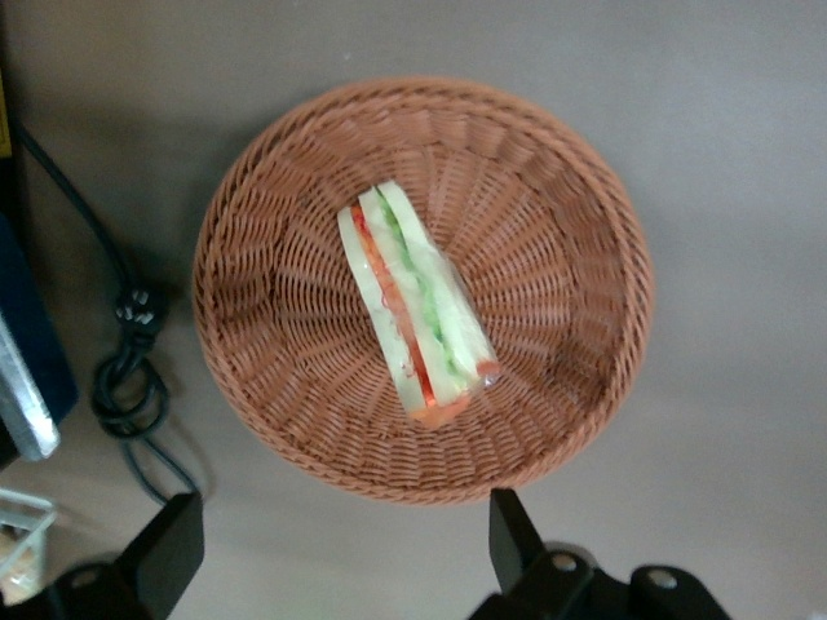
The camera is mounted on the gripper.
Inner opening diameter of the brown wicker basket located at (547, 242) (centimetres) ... 27.1
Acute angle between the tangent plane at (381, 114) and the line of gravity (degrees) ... 31
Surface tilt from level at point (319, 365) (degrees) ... 3
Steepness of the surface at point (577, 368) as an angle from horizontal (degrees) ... 60
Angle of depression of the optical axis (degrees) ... 68
